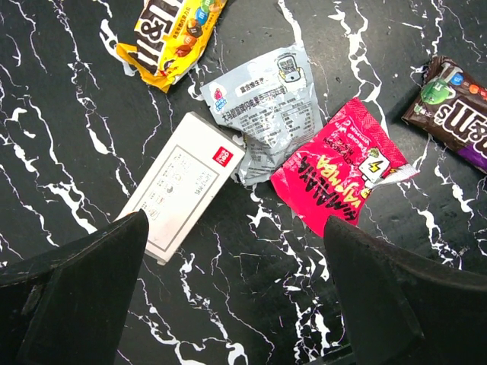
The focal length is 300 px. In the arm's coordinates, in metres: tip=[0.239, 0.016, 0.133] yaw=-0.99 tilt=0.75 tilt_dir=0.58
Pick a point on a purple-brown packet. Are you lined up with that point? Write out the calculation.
Purple-brown packet: pixel (449, 109)
Where the gripper would land, going straight down: (237, 189)
Offset right in the picture ≈ 0.168 m
Offset up in the picture ≈ 0.068 m
Picture right, in the arm's axes = (cos(yaw), sin(yaw)) = (cos(-0.99), sin(-0.99)) = (0.549, -0.836)
Picture up, in the arm's axes = (-sin(yaw), cos(yaw)) = (0.836, 0.549)
Move = offset right × picture right + offset up × picture up = 0.168 × (0.549, -0.836) + 0.068 × (0.836, 0.549) = (0.149, -0.103) m
Target = tip + move = (0.239, 0.016) + (0.149, -0.103) = (0.388, -0.087) m
Length of the move = √(0.149² + (-0.103)²) = 0.181 m
Lined up (within 0.02 m)? 0.181 ≥ 0.02, so no
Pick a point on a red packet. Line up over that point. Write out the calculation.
Red packet: pixel (329, 179)
Where the gripper would land, going straight down: (237, 189)
Offset right in the picture ≈ 0.076 m
Offset up in the picture ≈ 0.012 m
Picture right, in the arm's axes = (cos(yaw), sin(yaw)) = (cos(-0.99), sin(-0.99)) = (0.549, -0.836)
Picture up, in the arm's axes = (-sin(yaw), cos(yaw)) = (0.836, 0.549)
Move = offset right × picture right + offset up × picture up = 0.076 × (0.549, -0.836) + 0.012 × (0.836, 0.549) = (0.052, -0.057) m
Target = tip + move = (0.239, 0.016) + (0.052, -0.057) = (0.291, -0.041) m
Length of the move = √(0.052² + (-0.057)²) = 0.077 m
Lined up before moving (within 0.02 m)? 0.077 ≥ 0.02, so no
